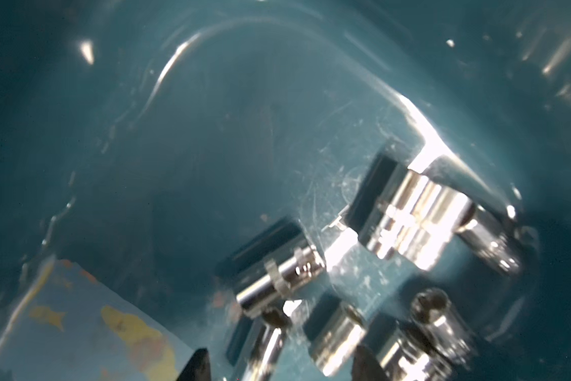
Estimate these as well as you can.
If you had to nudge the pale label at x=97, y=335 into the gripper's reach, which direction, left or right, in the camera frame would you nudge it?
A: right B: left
A
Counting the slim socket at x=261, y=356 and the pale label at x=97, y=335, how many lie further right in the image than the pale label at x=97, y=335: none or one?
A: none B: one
B
